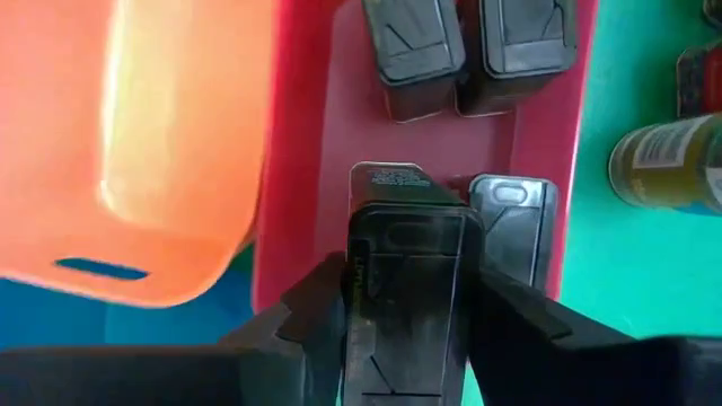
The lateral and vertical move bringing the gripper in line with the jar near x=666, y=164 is 12.1 cm to the right and 1.7 cm up.
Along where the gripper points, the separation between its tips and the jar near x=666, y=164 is 5.9 cm.
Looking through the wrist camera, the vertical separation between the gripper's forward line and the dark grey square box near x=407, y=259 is 1.5 cm up.
